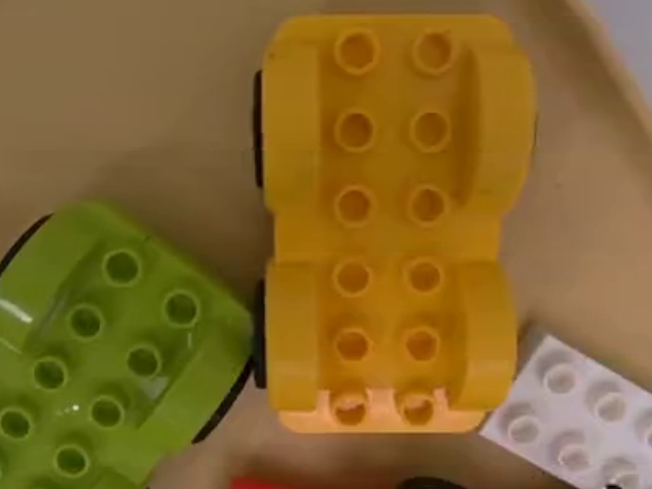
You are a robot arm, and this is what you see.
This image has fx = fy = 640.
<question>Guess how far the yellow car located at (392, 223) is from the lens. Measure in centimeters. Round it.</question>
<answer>I'd say 14 centimeters.</answer>
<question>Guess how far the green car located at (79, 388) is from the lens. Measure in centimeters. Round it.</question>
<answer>I'd say 15 centimeters.</answer>
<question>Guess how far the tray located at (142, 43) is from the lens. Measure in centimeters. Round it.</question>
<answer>I'd say 15 centimeters.</answer>
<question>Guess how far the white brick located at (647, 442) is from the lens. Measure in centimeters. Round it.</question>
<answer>I'd say 17 centimeters.</answer>
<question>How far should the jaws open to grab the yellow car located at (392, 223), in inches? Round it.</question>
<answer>About 2 inches.</answer>
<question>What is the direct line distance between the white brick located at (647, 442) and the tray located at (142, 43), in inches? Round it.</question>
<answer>6 inches</answer>
